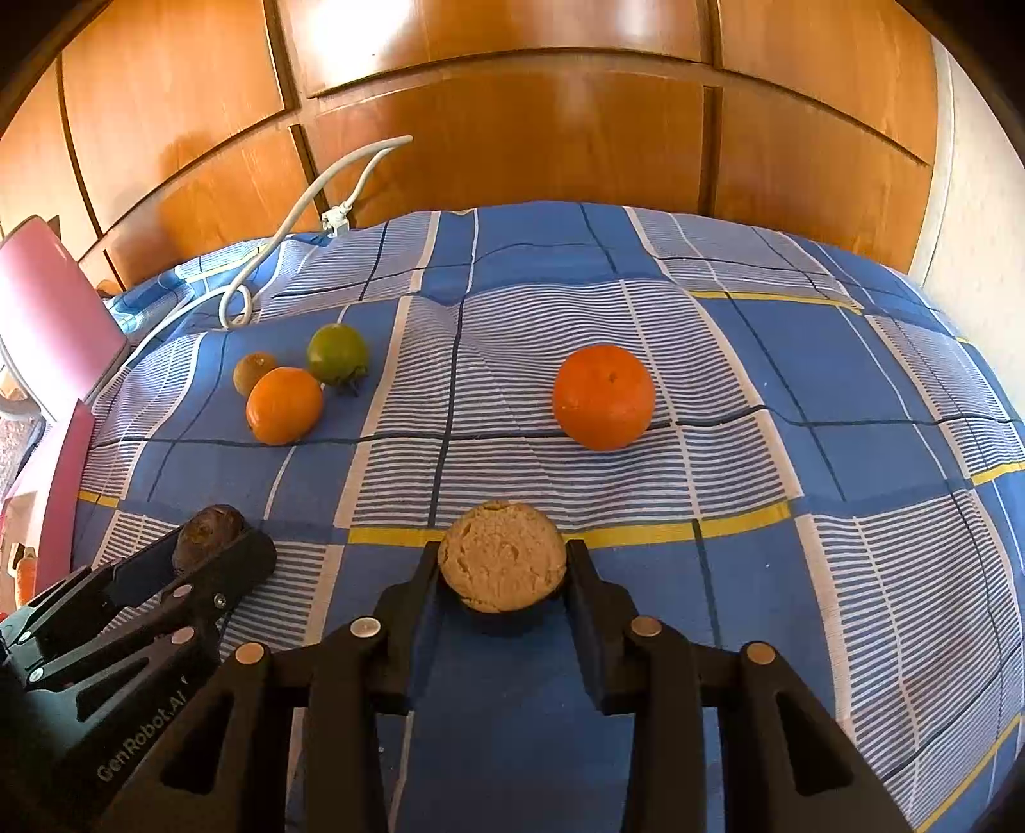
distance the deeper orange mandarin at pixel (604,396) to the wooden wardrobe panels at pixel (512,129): 11.8 in
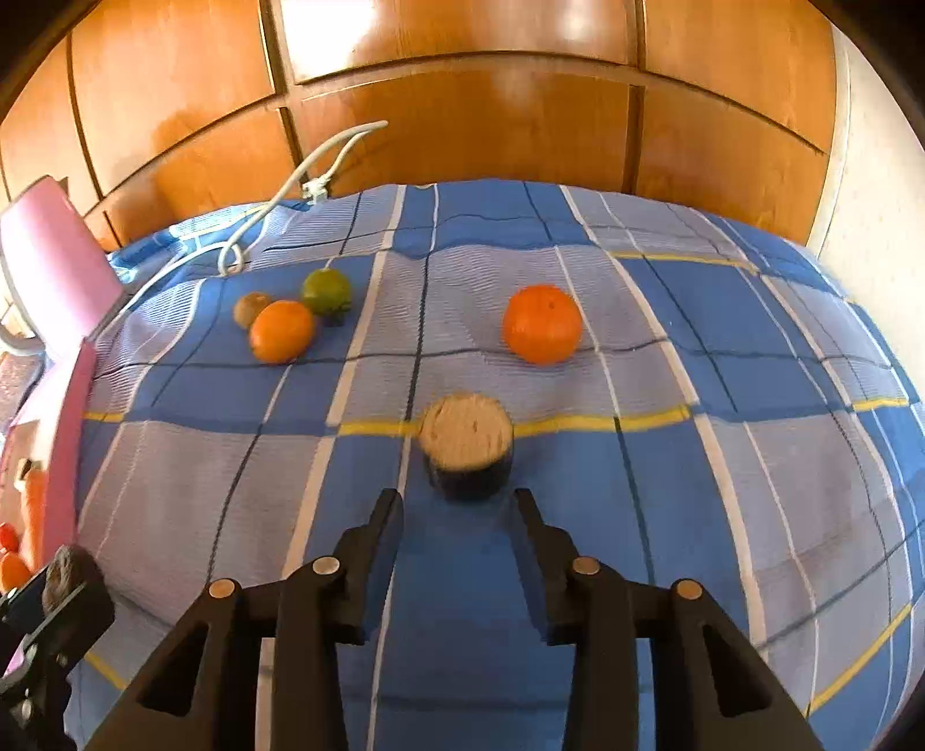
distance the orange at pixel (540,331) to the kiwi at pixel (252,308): 7.2 in
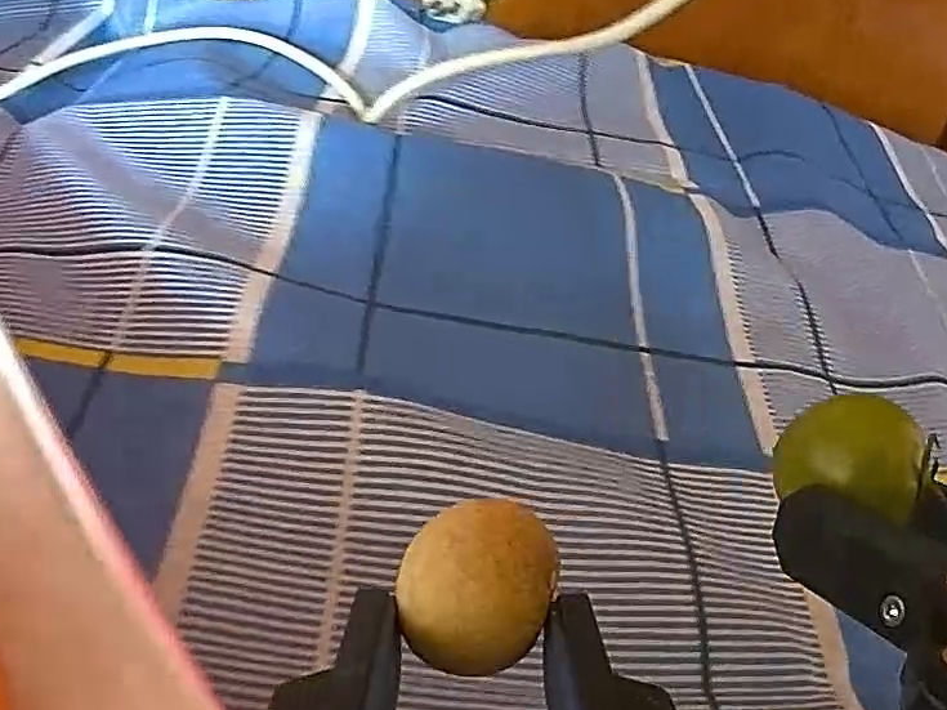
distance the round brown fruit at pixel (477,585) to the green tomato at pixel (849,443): 3.2 in
